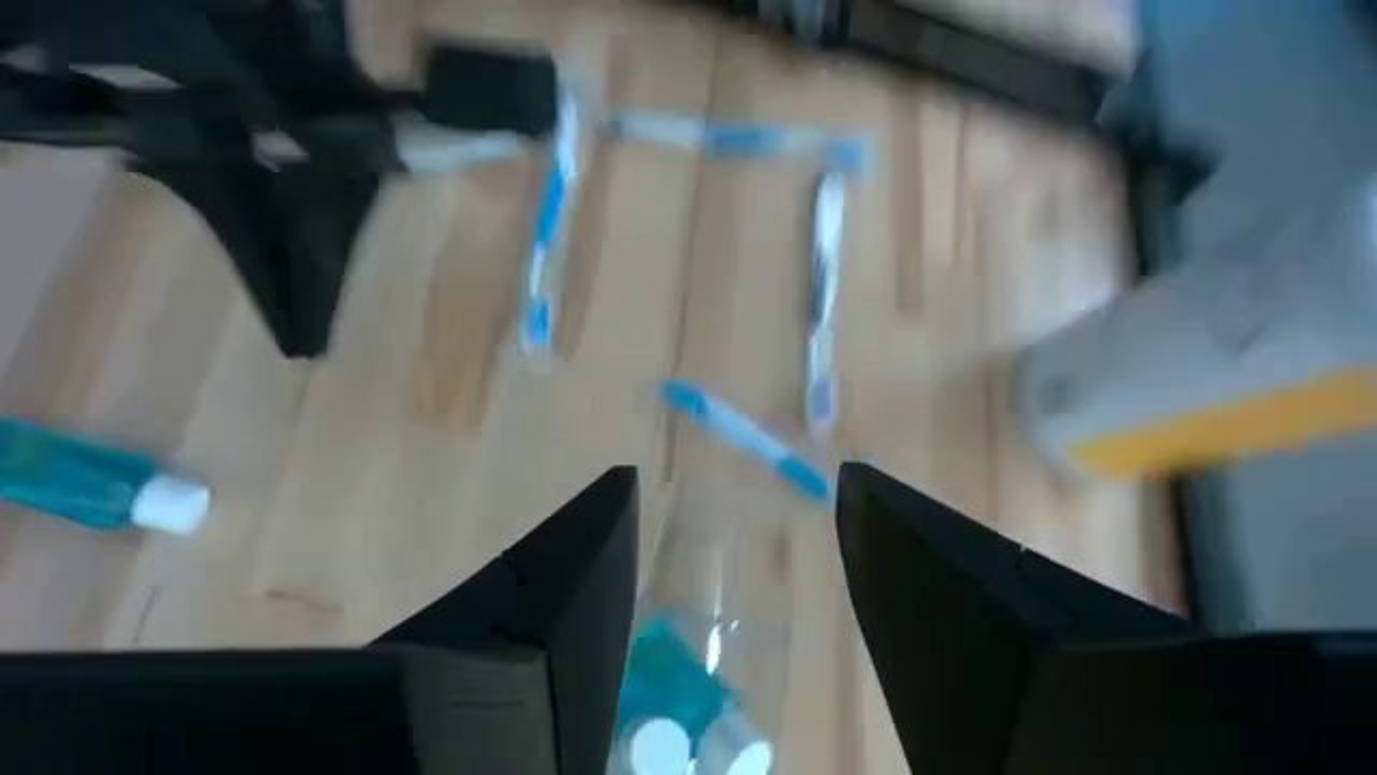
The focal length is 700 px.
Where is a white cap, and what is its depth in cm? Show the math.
Position in the image: (168, 509)
Edges: (165, 531), (176, 478)
Apparent size = sqrt((176 - 165)^2 + (531 - 478)^2) = 54 px
True size: about 2.3 cm
Distance from the camera = focal length * true size / apparent size = 700 * 2.3 / 54 = 29.8 cm
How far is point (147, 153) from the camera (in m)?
0.21
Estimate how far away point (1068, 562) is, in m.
0.43
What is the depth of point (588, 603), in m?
0.07
